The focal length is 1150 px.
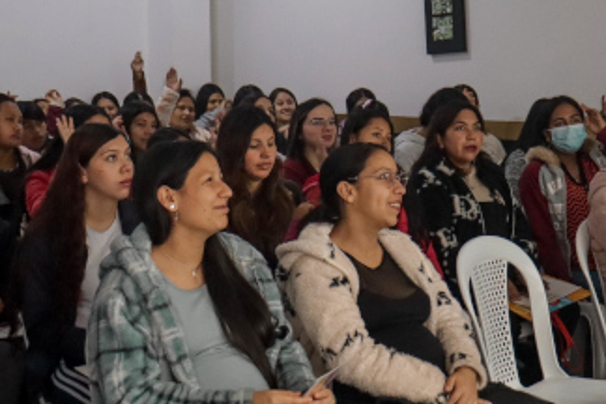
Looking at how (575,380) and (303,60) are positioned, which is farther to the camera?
(303,60)

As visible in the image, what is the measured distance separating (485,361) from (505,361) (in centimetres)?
12

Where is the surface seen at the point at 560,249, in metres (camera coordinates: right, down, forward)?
(0.97, 0.18, 4.29)

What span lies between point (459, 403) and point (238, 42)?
6.86 m

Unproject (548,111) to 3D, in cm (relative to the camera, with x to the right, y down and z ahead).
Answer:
(99, -36, 453)

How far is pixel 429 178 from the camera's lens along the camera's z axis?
13.2 ft

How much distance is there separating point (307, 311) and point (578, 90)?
431cm

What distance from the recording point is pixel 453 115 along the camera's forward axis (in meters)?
4.08

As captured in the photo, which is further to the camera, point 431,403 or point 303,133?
point 303,133

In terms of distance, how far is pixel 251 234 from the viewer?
11.9 feet

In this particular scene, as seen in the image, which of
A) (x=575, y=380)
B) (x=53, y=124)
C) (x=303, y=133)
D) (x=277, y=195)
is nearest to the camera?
(x=575, y=380)

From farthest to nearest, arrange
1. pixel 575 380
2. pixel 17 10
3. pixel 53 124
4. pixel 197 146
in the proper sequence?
pixel 17 10 → pixel 53 124 → pixel 575 380 → pixel 197 146

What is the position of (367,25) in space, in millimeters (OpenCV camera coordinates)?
(458, -1256, 8124)

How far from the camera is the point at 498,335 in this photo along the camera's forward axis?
3344mm

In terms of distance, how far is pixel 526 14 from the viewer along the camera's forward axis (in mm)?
6968

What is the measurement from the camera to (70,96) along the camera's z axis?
29.2ft

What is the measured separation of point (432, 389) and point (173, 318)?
2.17ft

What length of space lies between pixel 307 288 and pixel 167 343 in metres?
0.48

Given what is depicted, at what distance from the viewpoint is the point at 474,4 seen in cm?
733

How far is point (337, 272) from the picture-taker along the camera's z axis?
2818 millimetres

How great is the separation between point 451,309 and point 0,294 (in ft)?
5.13

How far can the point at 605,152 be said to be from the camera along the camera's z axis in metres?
5.17

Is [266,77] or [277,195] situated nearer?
[277,195]
